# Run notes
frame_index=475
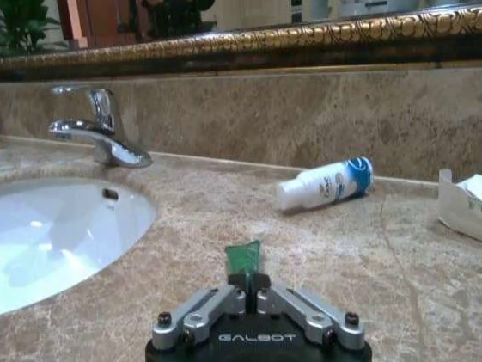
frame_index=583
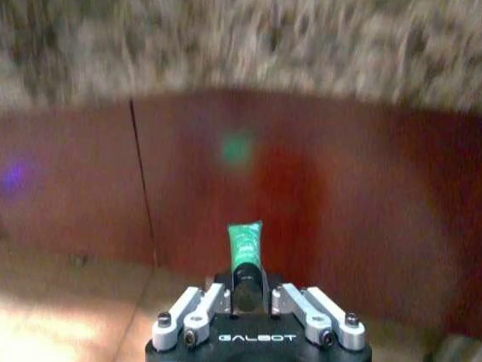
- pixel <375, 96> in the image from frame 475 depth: 43 centimetres.
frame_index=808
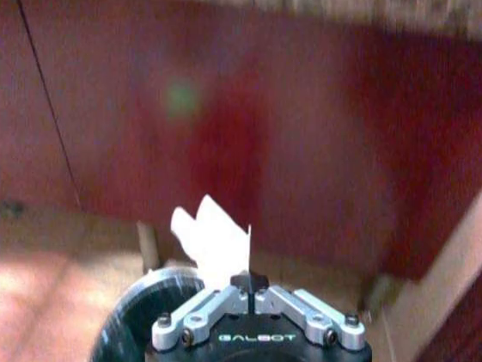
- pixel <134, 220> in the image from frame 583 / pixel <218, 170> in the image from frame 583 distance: 24 centimetres.
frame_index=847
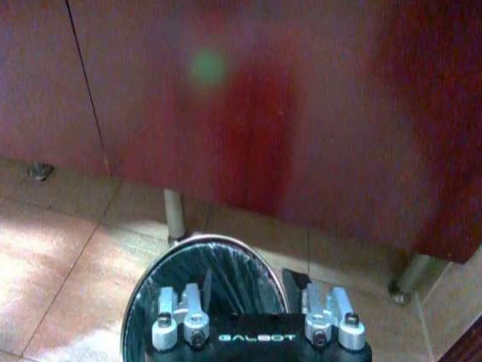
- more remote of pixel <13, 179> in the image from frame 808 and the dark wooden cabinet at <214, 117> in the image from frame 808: Pixel <13, 179> in the image from frame 808.
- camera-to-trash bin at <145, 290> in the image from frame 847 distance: 41 centimetres.
